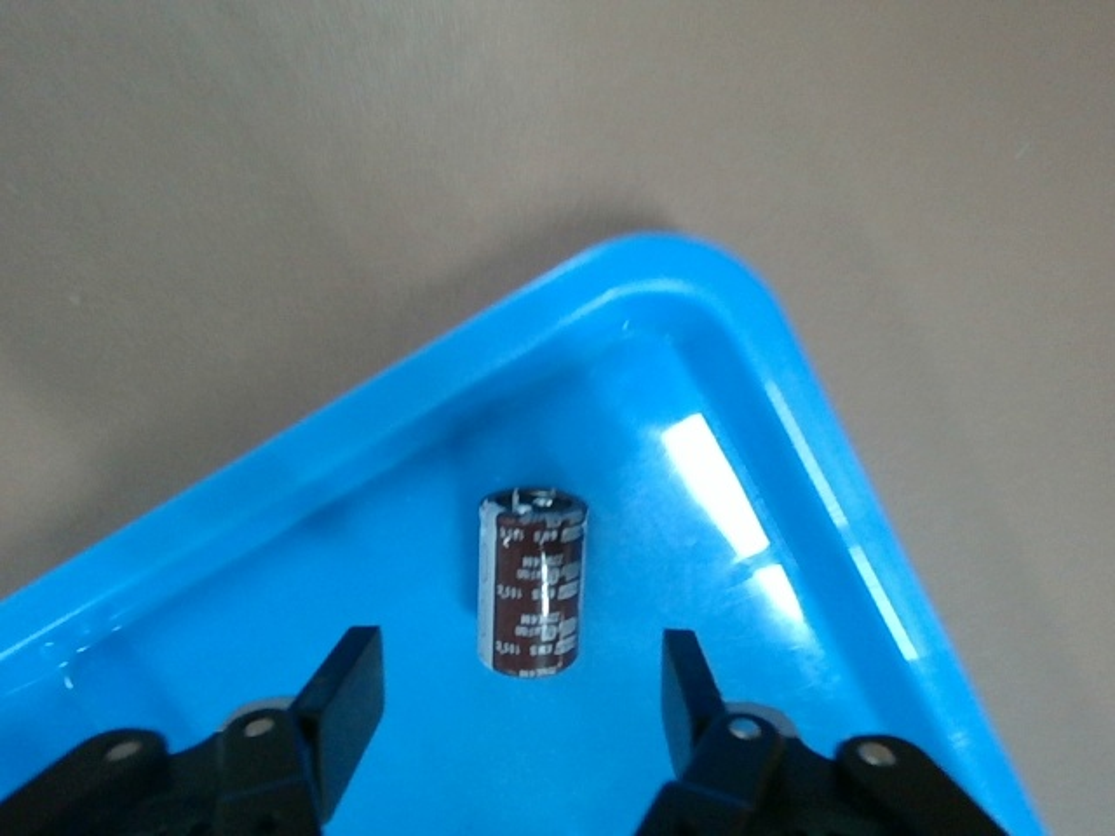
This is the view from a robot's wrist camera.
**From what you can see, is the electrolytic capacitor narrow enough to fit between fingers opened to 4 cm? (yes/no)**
yes

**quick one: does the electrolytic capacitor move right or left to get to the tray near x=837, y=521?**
right

